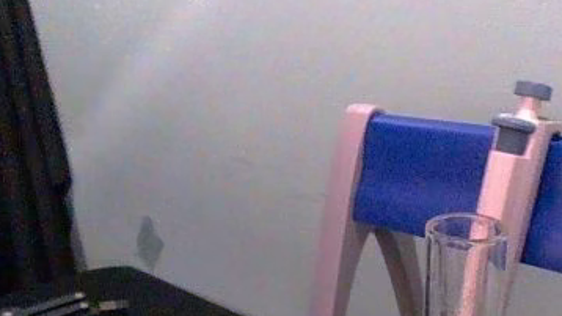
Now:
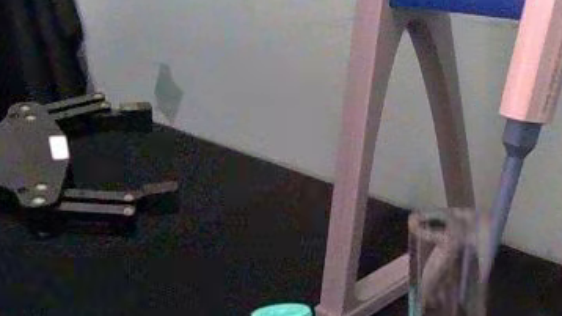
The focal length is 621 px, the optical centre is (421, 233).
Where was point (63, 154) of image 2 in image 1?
out of view
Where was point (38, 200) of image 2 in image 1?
out of view
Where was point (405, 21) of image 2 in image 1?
[369, 229]
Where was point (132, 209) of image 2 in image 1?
out of view
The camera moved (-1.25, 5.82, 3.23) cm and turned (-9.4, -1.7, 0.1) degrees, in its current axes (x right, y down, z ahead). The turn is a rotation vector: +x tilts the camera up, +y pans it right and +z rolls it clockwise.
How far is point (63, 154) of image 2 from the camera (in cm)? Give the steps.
Same point in image 1: out of view, so can't triangulate
Estimated depth ≈ 33.6 cm
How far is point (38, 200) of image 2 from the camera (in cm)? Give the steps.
Same point in image 1: out of view, so can't triangulate
Estimated depth ≈ 31.1 cm
